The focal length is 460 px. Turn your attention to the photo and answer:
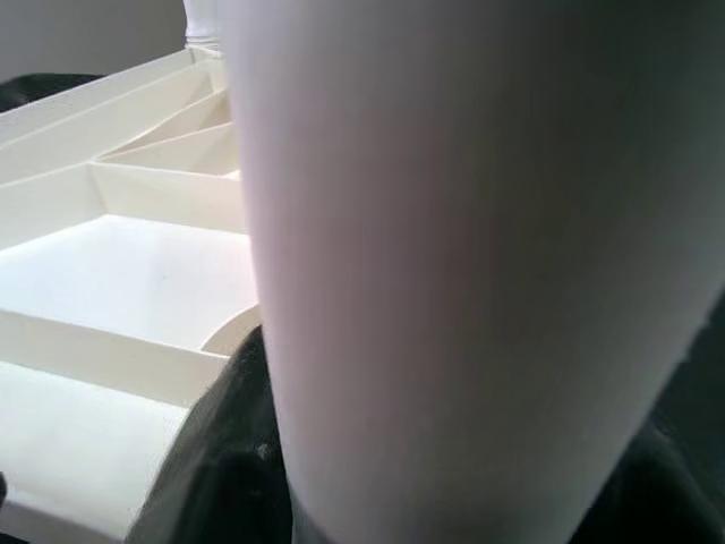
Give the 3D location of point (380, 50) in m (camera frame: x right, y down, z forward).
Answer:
(0.002, -0.021, 0.045)

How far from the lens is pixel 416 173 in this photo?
49 mm

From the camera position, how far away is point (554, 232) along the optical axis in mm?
49

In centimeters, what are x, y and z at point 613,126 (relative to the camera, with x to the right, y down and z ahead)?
(2.5, -1.4, 4.5)

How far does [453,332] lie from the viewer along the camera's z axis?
56 millimetres

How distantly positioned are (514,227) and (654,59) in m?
0.02

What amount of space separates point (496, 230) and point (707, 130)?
0.074 ft

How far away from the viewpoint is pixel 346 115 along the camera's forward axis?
4.9 centimetres

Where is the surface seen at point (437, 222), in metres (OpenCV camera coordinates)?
(0.008, -0.005, 0.051)

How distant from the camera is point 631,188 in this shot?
1.88 inches

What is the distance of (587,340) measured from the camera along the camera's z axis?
56mm

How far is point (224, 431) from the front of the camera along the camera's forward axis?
0.200 feet

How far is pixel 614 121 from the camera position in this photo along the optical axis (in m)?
0.04

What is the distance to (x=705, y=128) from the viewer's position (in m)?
0.05

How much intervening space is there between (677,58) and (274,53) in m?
0.04
